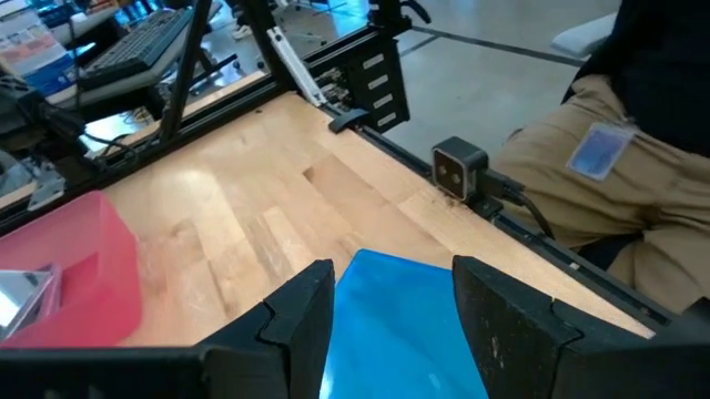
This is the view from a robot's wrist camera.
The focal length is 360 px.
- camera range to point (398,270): 28.9 cm
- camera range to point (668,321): 21.7 cm
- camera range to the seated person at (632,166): 59.3 cm
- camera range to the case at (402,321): 25.7 cm
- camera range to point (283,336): 6.1 cm
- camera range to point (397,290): 27.6 cm
